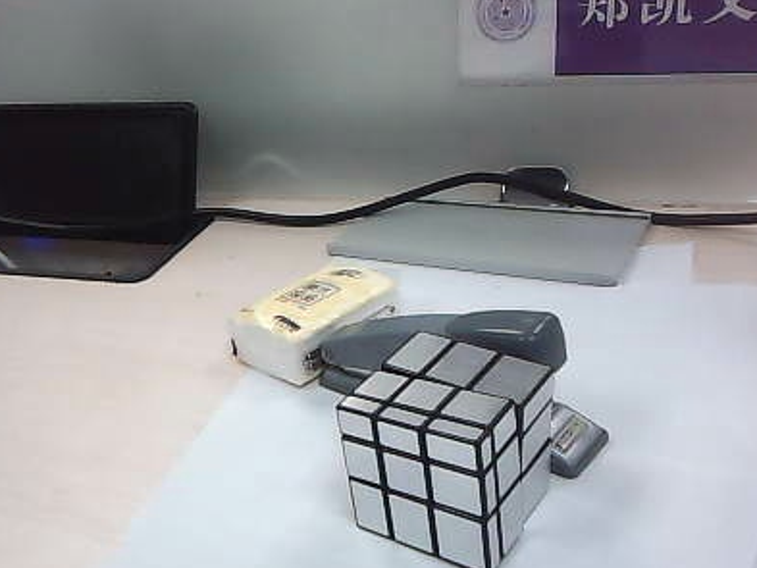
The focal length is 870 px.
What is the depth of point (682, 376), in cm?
40.4
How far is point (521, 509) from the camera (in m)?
0.320
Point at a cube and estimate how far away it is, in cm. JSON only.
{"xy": [445, 428], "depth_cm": 29.1}
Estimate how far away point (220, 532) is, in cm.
35.1
